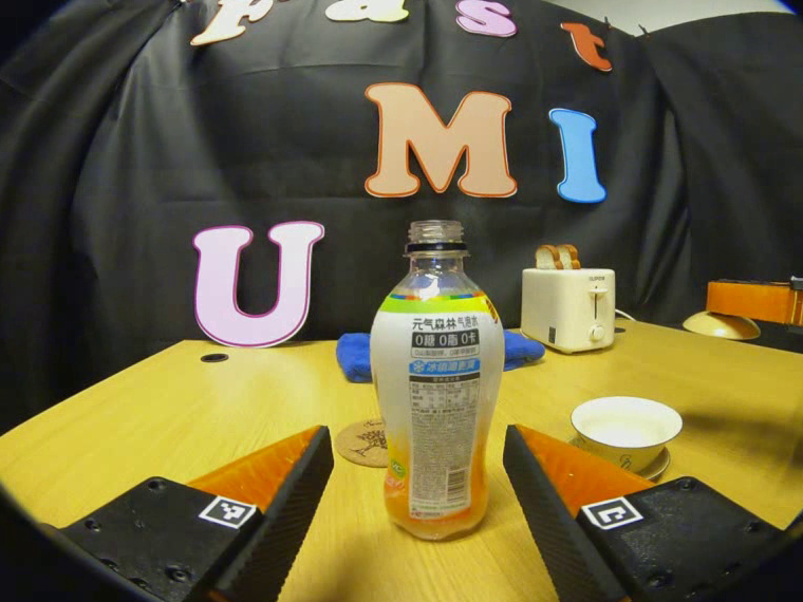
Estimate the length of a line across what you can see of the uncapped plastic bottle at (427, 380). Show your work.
True span ≈ 5.7 cm
Opposite edges: (373, 380), (501, 380)
Apparent span = 501 - 373 = 128 px
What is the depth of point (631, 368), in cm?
42.3
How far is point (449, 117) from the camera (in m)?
0.71
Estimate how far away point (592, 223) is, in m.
0.77
